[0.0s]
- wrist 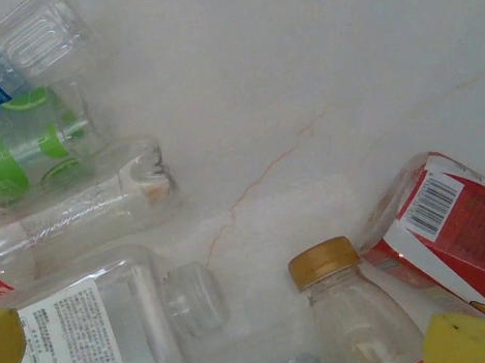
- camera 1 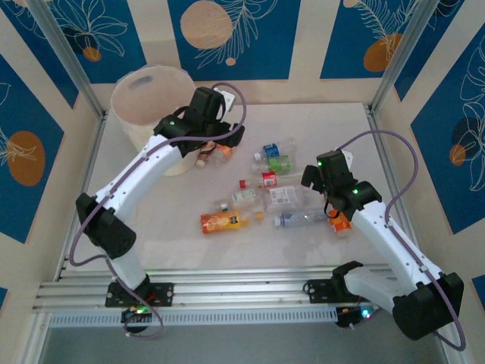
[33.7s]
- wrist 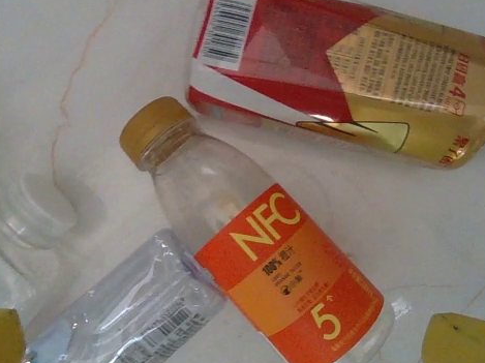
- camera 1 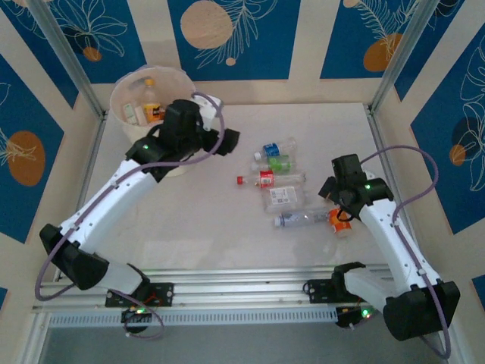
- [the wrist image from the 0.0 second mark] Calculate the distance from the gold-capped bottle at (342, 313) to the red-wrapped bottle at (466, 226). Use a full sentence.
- The segment joining the gold-capped bottle at (342, 313) and the red-wrapped bottle at (466, 226) has a length of 3.1 inches.
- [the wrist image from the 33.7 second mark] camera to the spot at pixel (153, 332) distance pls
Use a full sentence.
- Relative to the camera, the spot at pixel (153, 332) sits at a depth of 7.5 inches.
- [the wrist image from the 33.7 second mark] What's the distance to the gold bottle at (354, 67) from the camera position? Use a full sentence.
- The gold bottle at (354, 67) appears at a camera distance of 7.0 inches.
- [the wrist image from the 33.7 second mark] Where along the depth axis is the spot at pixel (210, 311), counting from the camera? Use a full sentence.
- The spot at pixel (210, 311) appears at a camera distance of 7.7 inches.
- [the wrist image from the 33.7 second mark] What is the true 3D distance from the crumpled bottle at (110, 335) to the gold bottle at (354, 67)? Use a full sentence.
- The distance of the crumpled bottle at (110, 335) from the gold bottle at (354, 67) is about 6.7 inches.
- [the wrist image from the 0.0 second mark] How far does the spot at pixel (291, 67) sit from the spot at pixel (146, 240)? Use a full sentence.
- Going straight from the spot at pixel (146, 240) to the spot at pixel (291, 67) covers 6.6 inches.
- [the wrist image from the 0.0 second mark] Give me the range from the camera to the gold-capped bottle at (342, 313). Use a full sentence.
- The gold-capped bottle at (342, 313) lies at roughly 8.9 inches from the camera.
